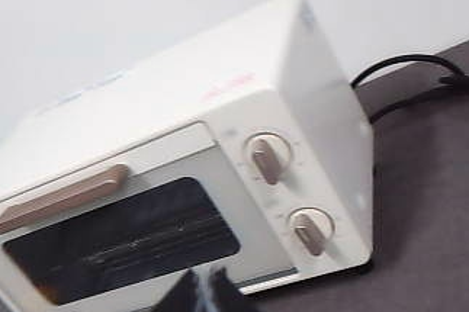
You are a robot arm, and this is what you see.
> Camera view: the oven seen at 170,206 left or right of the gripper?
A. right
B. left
B. left
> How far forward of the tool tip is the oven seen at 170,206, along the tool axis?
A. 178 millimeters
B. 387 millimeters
B. 387 millimeters
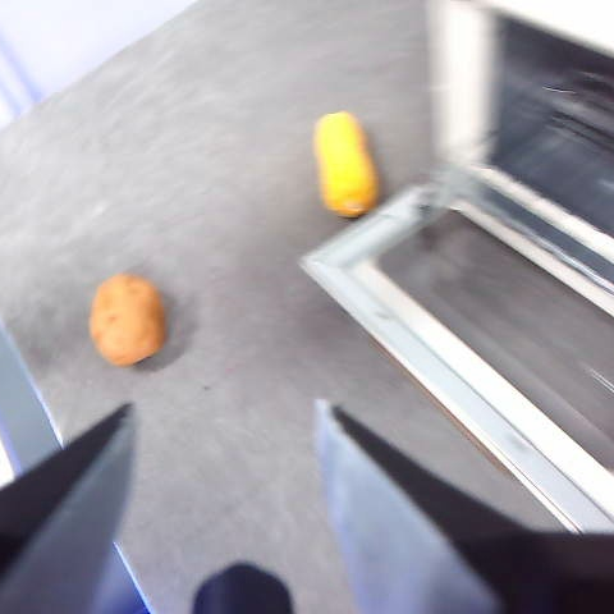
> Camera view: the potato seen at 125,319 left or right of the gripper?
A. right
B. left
B. left
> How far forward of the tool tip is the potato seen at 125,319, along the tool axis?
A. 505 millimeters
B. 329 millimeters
B. 329 millimeters
